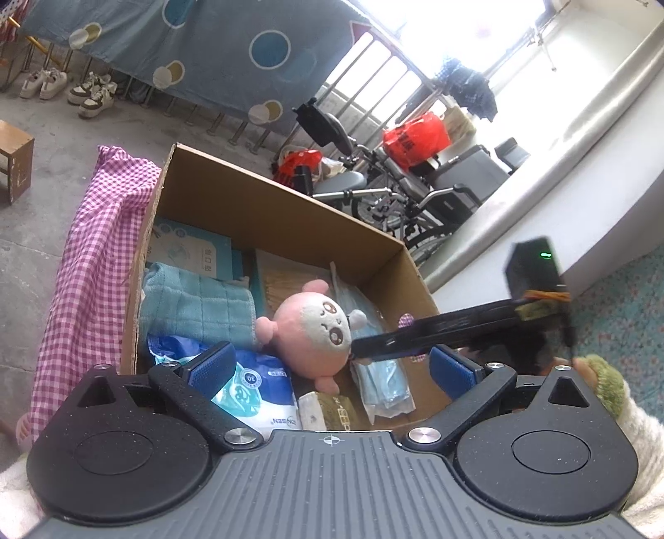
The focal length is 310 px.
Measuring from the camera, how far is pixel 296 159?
1.363 meters

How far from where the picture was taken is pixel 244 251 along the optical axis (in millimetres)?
374

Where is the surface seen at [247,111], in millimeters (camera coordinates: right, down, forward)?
(-445, -825, 1399)

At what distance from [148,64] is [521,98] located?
7.021ft

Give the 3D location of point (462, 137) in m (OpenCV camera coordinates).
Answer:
(0.850, -0.896, 1.804)

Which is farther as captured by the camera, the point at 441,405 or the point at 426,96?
the point at 426,96

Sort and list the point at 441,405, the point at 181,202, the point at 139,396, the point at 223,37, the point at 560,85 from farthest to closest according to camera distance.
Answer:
1. the point at 560,85
2. the point at 223,37
3. the point at 441,405
4. the point at 181,202
5. the point at 139,396

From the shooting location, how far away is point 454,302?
112.4 cm

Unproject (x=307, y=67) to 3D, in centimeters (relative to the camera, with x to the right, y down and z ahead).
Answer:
(-13.2, -101.2, 129.3)

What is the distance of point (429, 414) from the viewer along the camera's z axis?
364 mm

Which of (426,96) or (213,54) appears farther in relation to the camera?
(426,96)

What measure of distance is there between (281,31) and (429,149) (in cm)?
89.8

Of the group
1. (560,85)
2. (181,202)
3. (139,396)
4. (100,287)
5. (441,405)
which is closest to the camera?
(139,396)

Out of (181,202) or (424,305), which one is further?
(424,305)

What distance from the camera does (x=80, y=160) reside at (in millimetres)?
771

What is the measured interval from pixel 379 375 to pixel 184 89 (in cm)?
152.2

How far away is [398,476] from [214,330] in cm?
24.3

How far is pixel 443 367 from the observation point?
0.112 meters

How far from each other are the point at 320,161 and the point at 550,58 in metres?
1.651

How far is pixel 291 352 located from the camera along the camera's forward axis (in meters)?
0.288

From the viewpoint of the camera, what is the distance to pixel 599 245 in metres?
0.745

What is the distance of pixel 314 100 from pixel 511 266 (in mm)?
1122

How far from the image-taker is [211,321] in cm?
26.2
